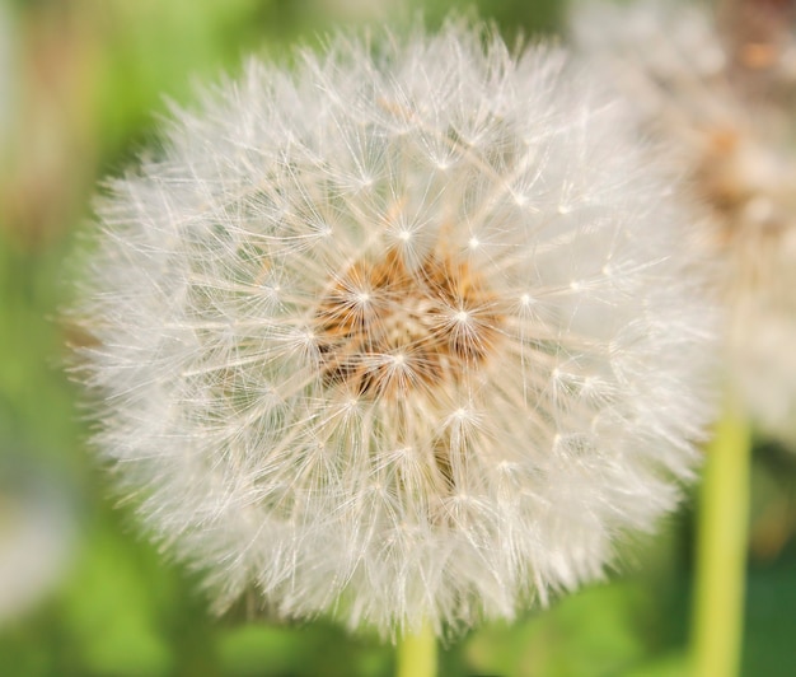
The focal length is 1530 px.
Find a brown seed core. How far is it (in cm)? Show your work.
Position in the image: (404, 325)
Edges: (318, 342), (496, 308)
Span in pixels = √((496 - 318)² + (342 - 308)²) = 181 px
True span ≈ 1.2 cm
Depth = focal length · true span / span in pixels = 1530 · 1.2 / 181 = 10.1 cm
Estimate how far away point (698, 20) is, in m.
0.133
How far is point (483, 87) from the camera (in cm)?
11.1
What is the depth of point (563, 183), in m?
0.109
